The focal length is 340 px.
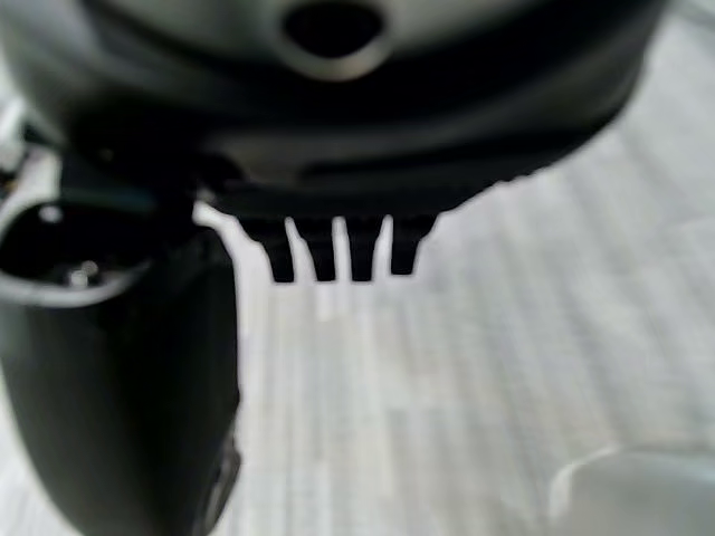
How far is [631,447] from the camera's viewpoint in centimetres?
20.6

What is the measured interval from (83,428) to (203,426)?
0.024 m

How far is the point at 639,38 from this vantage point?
0.044 m

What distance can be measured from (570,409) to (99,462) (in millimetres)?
253

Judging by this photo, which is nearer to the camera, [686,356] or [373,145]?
[373,145]

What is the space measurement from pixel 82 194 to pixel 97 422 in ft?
0.137

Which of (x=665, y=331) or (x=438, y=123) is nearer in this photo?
(x=438, y=123)

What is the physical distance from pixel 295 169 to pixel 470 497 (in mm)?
232

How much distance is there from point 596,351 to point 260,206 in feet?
0.850

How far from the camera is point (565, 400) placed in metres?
0.226

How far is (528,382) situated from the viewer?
9.31 inches

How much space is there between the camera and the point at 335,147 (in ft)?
0.179

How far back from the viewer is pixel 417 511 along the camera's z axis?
21.2 cm

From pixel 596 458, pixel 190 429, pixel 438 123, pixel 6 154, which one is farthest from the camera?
pixel 6 154

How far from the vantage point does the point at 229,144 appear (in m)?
0.054

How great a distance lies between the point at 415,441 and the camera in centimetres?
23.3

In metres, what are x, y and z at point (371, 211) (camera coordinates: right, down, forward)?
(0.003, -0.016, 0.080)

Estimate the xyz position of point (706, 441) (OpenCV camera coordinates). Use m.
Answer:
(0.210, 0.097, 0.198)

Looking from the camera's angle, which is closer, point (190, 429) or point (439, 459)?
point (190, 429)

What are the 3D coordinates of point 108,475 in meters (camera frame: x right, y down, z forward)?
(-0.050, 0.040, 0.068)

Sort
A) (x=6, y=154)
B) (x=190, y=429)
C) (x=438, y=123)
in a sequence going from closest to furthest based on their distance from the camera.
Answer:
(x=438, y=123) → (x=190, y=429) → (x=6, y=154)

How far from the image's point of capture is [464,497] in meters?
0.211

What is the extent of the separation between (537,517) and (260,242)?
224mm
